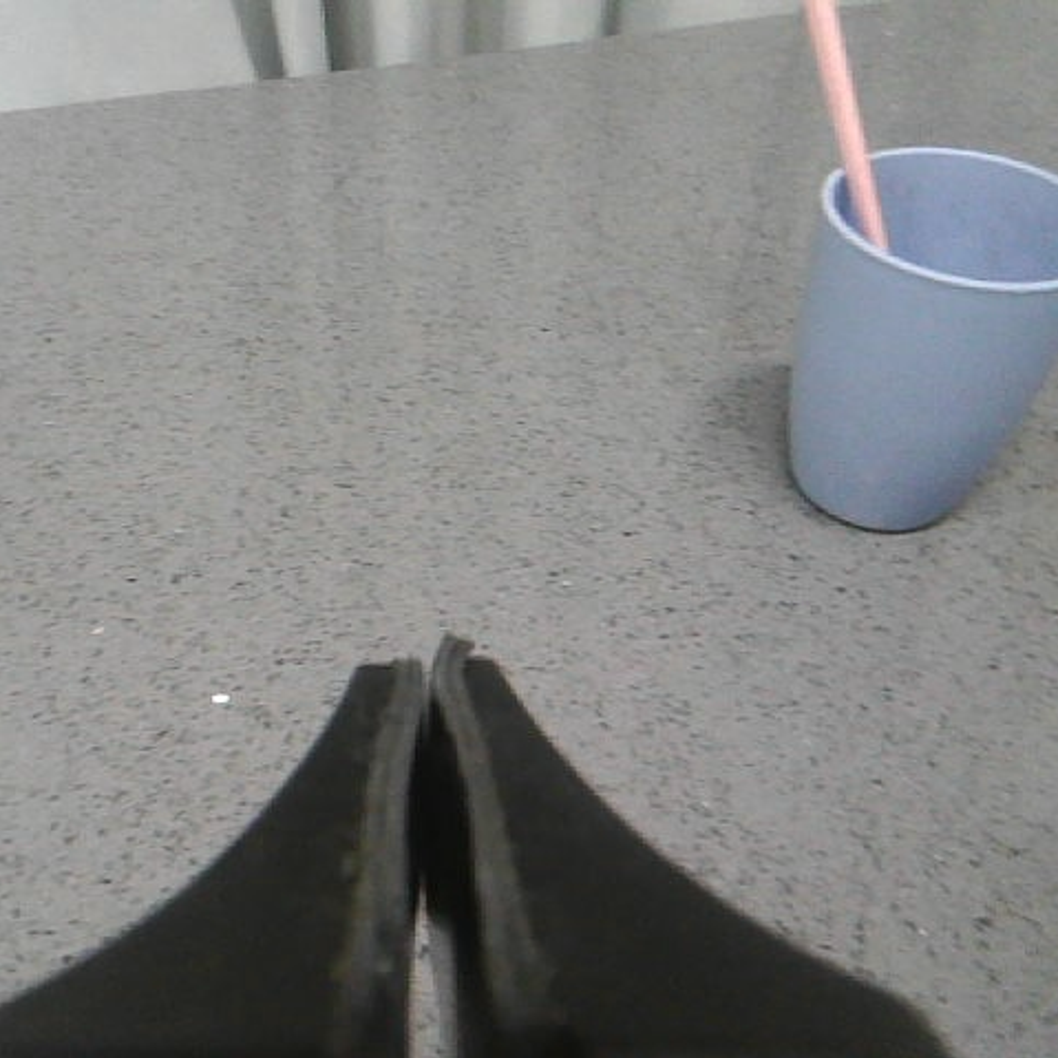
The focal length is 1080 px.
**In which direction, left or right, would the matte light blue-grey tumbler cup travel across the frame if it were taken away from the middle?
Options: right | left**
right

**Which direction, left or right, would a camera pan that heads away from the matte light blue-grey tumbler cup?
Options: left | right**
left

